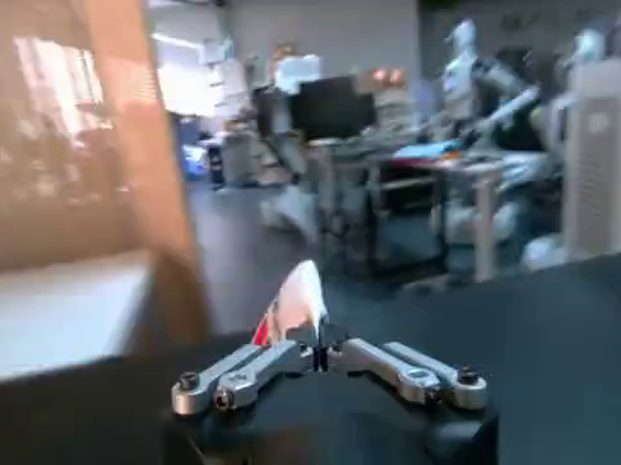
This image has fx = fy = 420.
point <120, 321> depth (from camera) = 0.77 m
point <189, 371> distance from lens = 0.58 m
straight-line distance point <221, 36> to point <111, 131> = 6.66 m
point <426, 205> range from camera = 4.52 m
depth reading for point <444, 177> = 2.67 m
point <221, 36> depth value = 7.08 m
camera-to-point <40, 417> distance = 0.52 m
